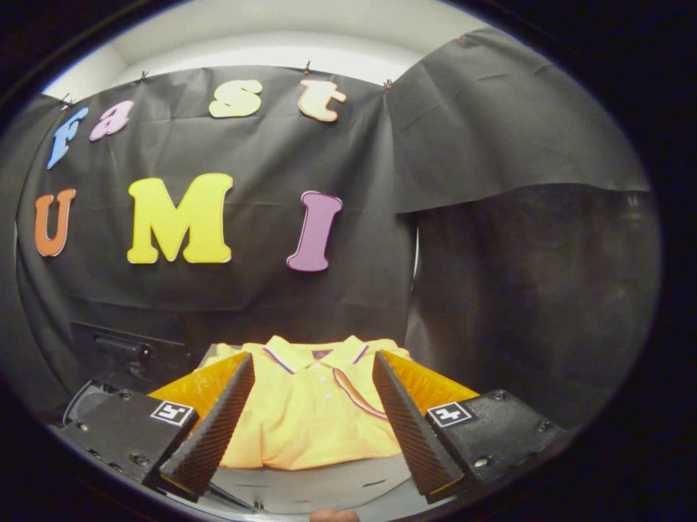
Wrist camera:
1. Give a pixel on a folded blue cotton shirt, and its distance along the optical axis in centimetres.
I can't spot any folded blue cotton shirt.
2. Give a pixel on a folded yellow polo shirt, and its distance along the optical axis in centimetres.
(306, 413), 21.0 cm
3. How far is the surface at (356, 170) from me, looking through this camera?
76.1 cm.
